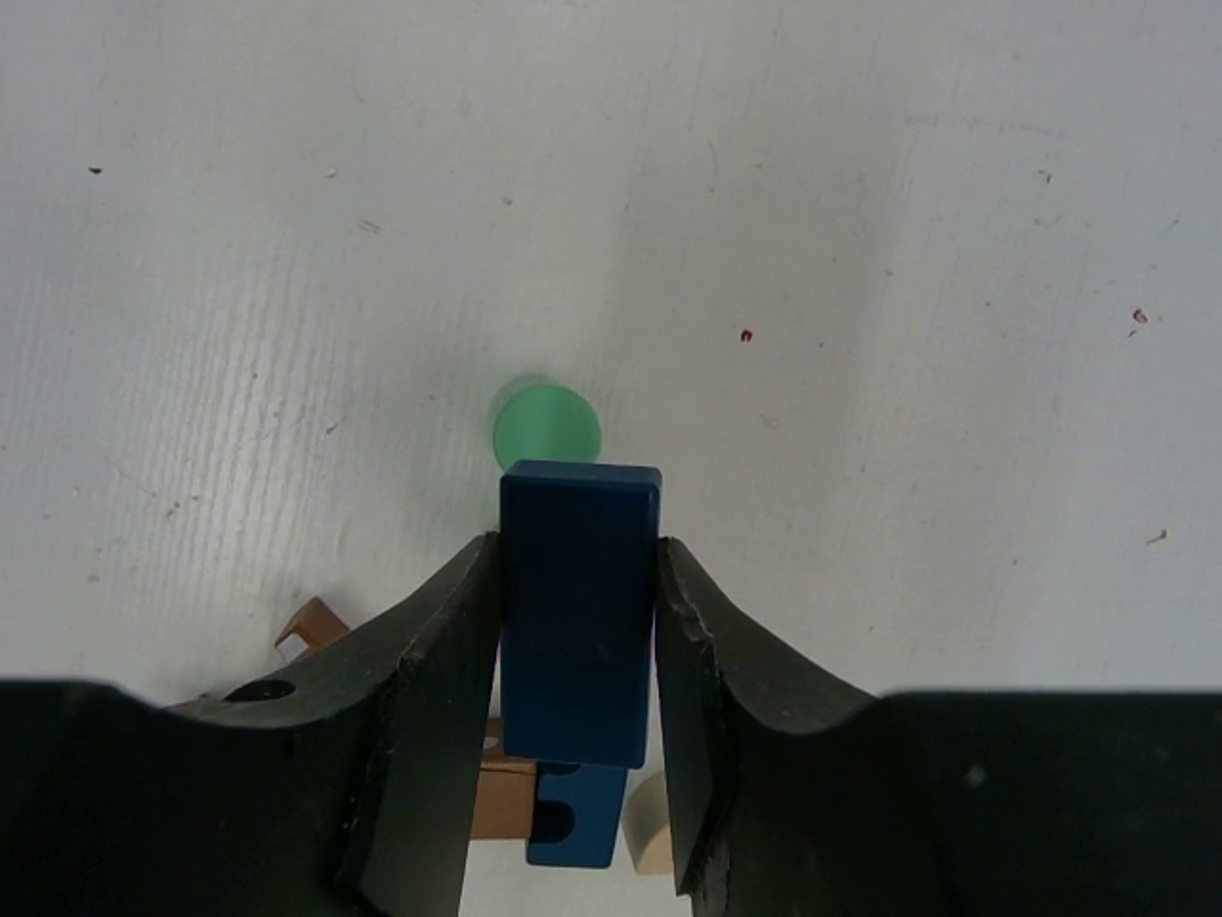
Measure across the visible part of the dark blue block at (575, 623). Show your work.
Real size: about 6.1 cm
Opposite edges: (571, 763), (581, 465)
Size in the image = sqrt((581 - 571)^2 + (763 - 465)^2) = 298 px
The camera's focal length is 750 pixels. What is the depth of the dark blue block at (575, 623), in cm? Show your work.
Distance = focal length * real size / size in the image = 750 * 6.1 / 298 = 15.4 cm
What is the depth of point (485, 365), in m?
0.25
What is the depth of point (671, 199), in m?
0.25
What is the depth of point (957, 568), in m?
0.29
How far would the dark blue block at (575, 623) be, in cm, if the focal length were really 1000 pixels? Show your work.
Distance = focal length * real size / size in the image = 1000 * 6.1 / 298 = 20.5 cm
